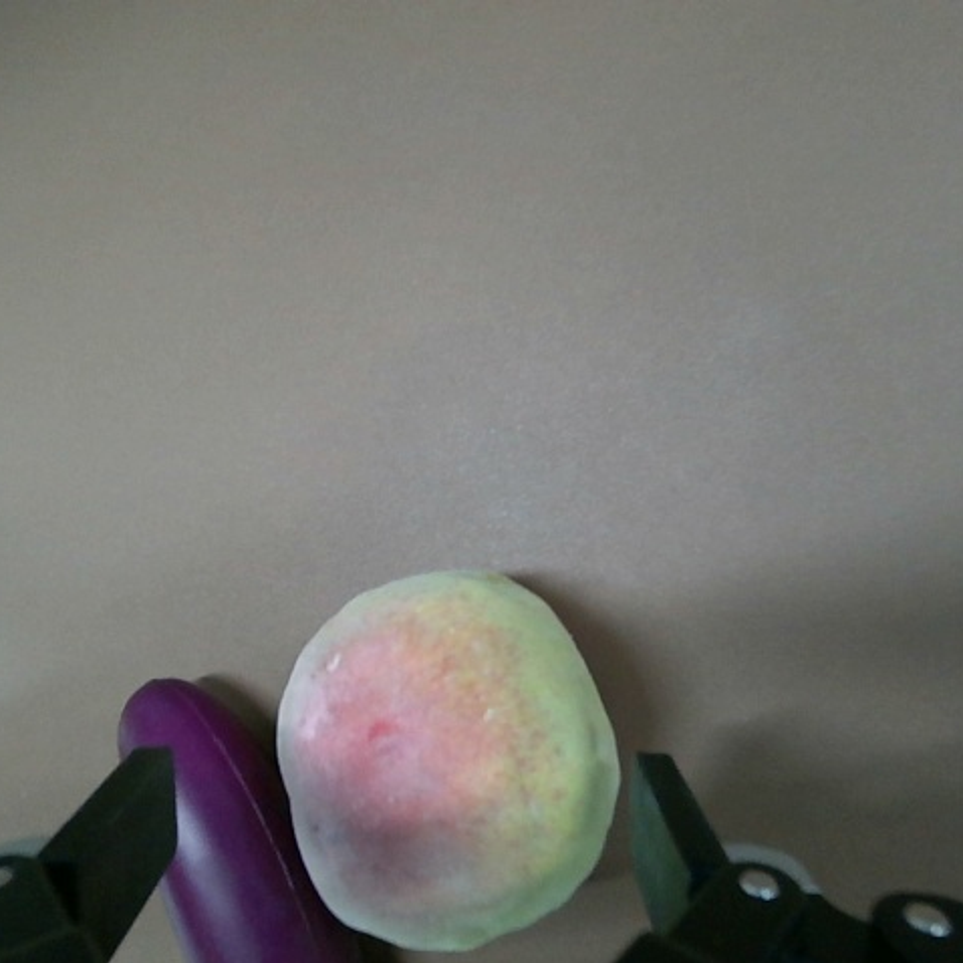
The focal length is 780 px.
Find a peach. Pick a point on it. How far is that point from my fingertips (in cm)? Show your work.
Where the fingertips would meet: pixel (409, 770), depth ~ 16.4 cm
Peach: pixel (448, 746), depth ~ 14.5 cm
Forward = object depth - fingertip depth = 14.5 - 16.4 = -1.9 cm
Right of the fingertips ~ 0.9 cm
Down from the fingertips ~ -1.1 cm
Straight-line distance = sqrt(forward**2 + right**2 + down**2) = sqrt((-1.9)**2 + 0.9**2 + (-1.1)**2) = 2.4 cm
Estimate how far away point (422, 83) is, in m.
0.225
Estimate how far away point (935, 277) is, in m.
0.178
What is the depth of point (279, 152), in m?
0.240
